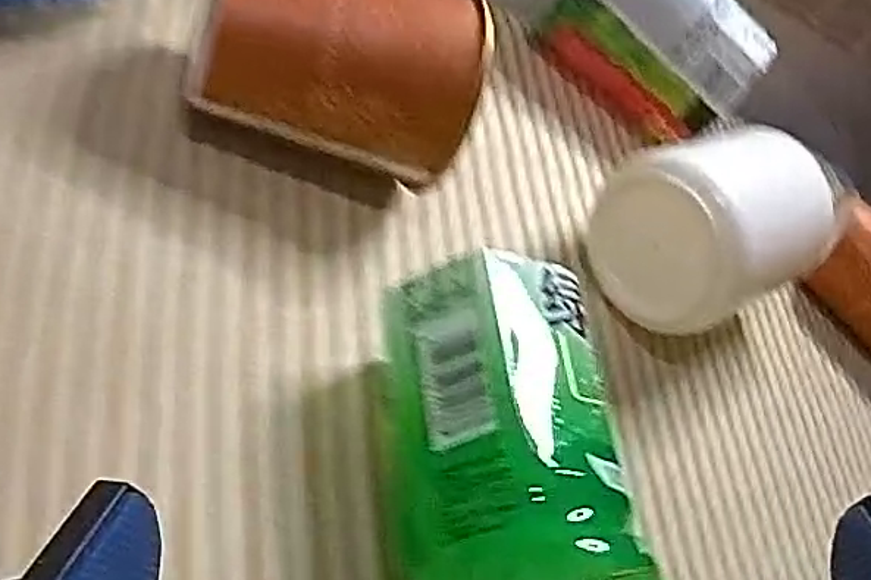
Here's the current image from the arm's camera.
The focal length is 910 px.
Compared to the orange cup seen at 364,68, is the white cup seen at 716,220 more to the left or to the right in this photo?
right
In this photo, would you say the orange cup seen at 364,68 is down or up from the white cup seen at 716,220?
up
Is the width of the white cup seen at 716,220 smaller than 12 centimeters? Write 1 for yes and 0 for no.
1
